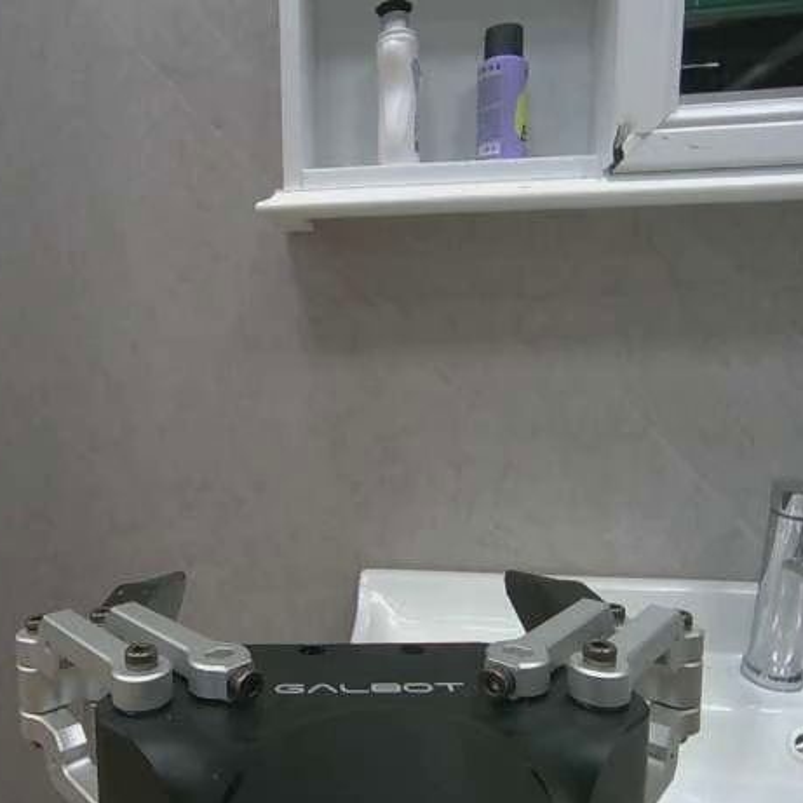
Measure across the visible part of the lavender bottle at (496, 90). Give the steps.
Real size ≈ 4.0 cm
Opposite edges: (478, 90), (525, 90)
Size in the image = 525 - 478 = 47 px
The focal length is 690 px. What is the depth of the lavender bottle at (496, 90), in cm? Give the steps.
Depth = focal length × real size / size in the image = 690 × 4.0 / 47 = 58.7 cm
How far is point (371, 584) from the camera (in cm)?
73.9
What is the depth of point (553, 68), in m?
0.650
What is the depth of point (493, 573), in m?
0.735
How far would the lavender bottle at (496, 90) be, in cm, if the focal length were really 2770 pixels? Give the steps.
Depth = focal length × real size / size in the image = 2770 × 4.0 / 47 = 235.7 cm
